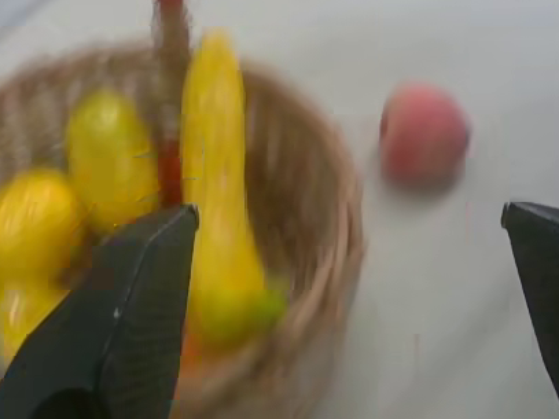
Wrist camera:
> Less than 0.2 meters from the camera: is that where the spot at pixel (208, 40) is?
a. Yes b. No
b
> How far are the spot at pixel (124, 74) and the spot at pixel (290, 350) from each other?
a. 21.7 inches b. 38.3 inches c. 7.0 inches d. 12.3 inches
c
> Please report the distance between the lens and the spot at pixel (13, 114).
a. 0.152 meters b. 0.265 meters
b
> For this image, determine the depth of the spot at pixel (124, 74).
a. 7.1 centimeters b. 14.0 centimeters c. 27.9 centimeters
c
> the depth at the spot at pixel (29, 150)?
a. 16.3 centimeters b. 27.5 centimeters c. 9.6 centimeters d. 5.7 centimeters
b
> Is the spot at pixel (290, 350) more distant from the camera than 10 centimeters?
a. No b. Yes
b
